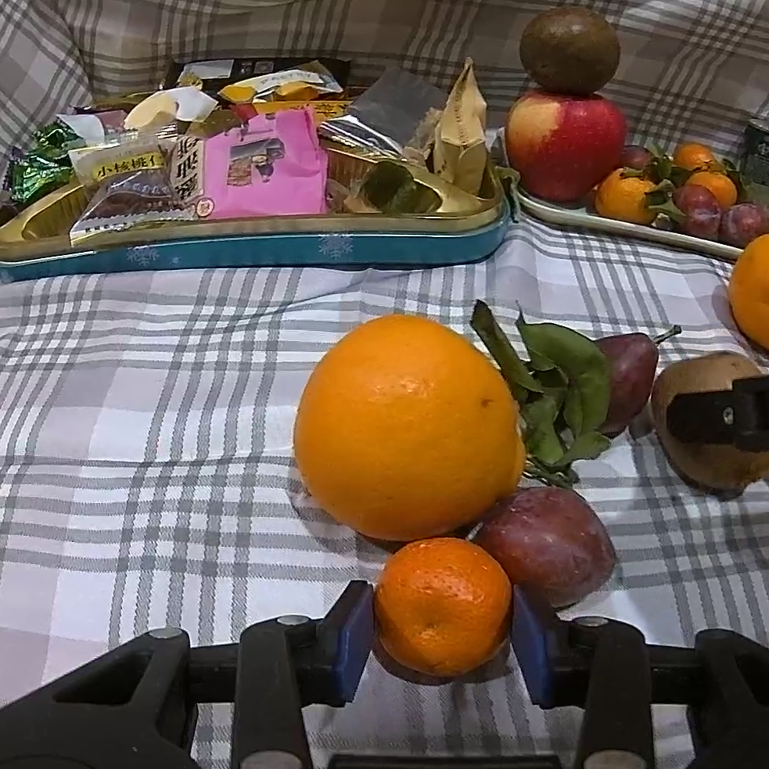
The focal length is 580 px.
Judging by the image, how wide do you think the large orange at column 408, row 444 is? No need to be exact. Answer in a sentence. The real-world width of the large orange at column 408, row 444 is close to 7 centimetres.
The kiwi at column 569, row 48 — depth? No need to be exact. Answer in a sentence. Seen from the camera, the kiwi at column 569, row 48 lies at a depth of 27 centimetres.
hey which is further back, the apple at column 565, row 144 or the large orange at column 408, row 444
Answer in a sentence. Of the apple at column 565, row 144 and the large orange at column 408, row 444, the more remote from the camera is the apple.
